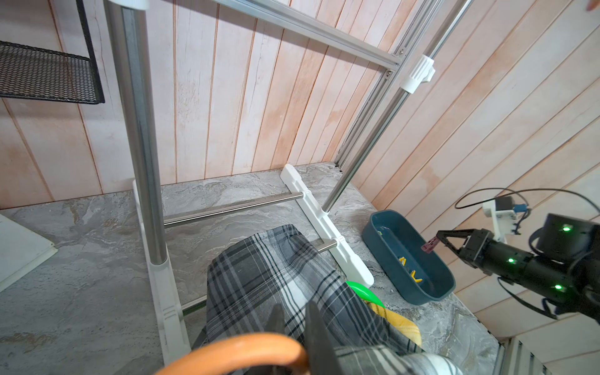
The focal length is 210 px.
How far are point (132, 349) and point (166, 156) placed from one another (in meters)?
0.331

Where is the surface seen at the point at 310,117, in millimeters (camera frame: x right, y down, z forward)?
(46, -209, 630)

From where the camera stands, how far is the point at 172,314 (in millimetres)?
297

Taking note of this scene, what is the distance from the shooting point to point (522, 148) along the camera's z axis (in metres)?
0.501

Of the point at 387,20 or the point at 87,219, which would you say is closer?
the point at 87,219

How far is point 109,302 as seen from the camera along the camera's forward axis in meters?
0.314

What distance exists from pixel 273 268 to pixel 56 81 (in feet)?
0.966

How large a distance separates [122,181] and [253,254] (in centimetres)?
38.7

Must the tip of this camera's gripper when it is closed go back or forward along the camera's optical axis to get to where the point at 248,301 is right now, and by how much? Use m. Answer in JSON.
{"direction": "forward", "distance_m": 0.103}

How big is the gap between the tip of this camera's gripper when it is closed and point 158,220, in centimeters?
23.9

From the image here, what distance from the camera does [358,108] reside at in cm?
73.4

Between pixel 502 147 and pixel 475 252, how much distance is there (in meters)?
0.306

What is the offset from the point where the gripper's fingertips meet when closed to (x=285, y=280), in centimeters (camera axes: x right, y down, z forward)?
(-1.0, 4.1, 13.5)

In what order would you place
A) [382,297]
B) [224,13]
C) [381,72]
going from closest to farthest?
[224,13] → [382,297] → [381,72]

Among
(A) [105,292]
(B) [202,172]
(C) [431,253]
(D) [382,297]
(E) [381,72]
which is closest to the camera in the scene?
(A) [105,292]

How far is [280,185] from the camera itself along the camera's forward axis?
62.8 centimetres

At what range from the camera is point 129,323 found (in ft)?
1.006

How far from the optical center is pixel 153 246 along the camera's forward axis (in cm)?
29.1

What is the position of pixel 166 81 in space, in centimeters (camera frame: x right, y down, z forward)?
(-23.0, -18.6, 37.7)

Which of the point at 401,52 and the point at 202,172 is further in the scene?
the point at 401,52

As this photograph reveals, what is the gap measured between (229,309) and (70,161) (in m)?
0.410

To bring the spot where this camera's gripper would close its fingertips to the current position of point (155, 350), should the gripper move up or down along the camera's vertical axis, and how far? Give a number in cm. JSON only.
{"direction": "down", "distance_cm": 16.0}

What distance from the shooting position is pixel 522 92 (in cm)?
48.5

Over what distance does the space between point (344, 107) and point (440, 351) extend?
0.644m

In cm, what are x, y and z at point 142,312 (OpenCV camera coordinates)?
(-23.2, 17.2, 32.0)

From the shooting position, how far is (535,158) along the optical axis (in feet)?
1.602

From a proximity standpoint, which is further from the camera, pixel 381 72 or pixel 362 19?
pixel 381 72
